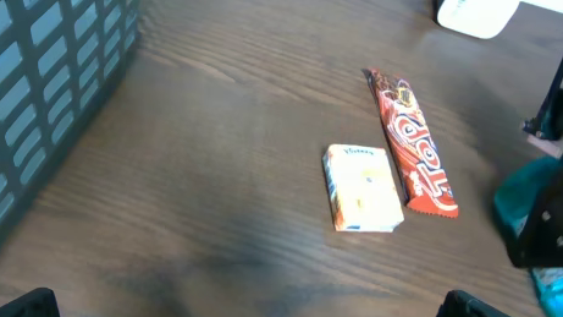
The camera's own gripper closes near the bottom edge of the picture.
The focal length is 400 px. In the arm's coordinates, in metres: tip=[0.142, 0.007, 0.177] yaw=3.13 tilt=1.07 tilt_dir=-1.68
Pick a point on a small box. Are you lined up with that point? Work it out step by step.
Small box: pixel (360, 184)
Spot straight below the gripper: below the image
Error right in the image ≈ 0.129 m
Error up in the image ≈ 0.156 m
Image right, in the arm's axes = (cos(yaw), sin(yaw)) = (cos(3.13), sin(3.13)) = (-1.000, 0.012)
Image up, in the arm's axes = (-sin(yaw), cos(yaw)) = (-0.012, -1.000)
Move = error right * image right + error up * image up = 0.129 * (-1.000, 0.012) + 0.156 * (-0.012, -1.000) = (-0.131, -0.154) m
Target = tip + move = (0.142, 0.007) + (-0.131, -0.154) = (0.011, -0.147) m
Distance to move = sqrt((-0.131)^2 + (-0.154)^2) = 0.202 m
Lined up (within 0.02 m)? 0.202 >= 0.02, so no
